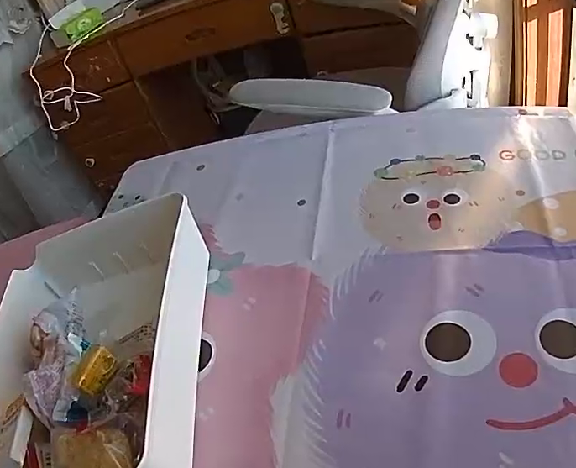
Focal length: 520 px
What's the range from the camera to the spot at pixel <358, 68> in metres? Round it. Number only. 1.3
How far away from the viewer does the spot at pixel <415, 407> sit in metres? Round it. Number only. 0.4
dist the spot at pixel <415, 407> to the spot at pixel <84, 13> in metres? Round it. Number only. 1.5
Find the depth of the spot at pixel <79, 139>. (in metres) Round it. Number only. 1.6
